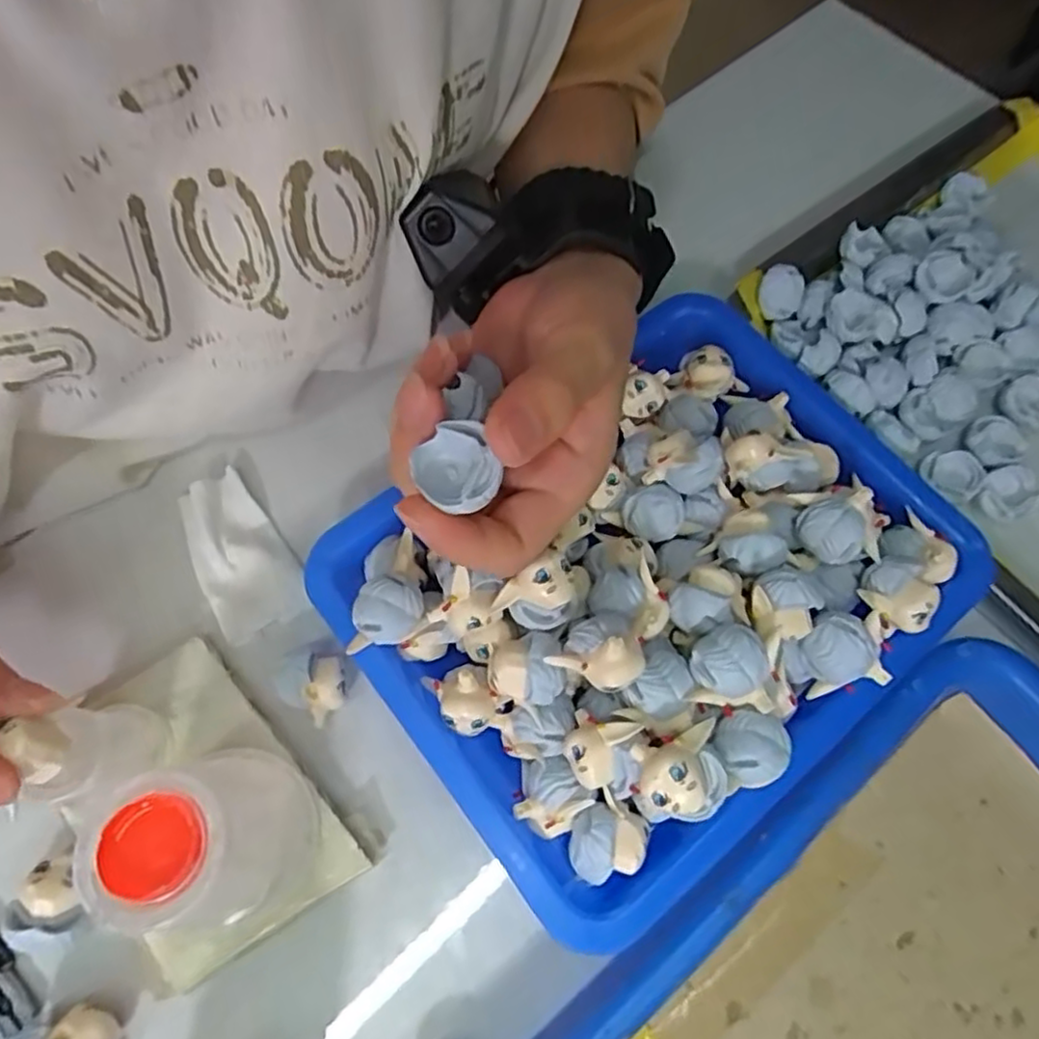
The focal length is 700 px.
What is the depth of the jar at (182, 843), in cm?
21.5
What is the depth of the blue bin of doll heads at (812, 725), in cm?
26.4
